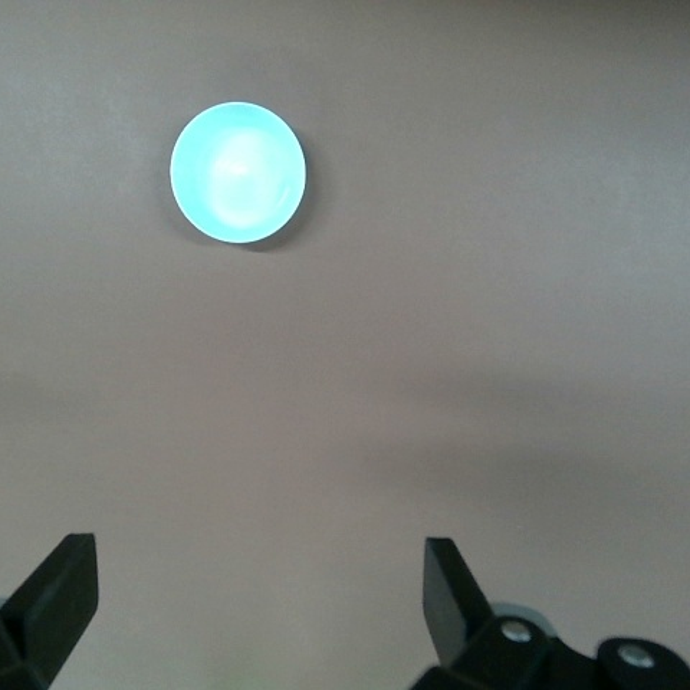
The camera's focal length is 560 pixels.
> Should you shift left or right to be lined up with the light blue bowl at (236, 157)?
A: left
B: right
A
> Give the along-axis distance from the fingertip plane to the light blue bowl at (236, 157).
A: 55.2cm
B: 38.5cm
B
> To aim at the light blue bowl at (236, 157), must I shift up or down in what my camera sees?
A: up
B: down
A
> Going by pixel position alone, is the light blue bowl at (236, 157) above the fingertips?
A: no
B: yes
B
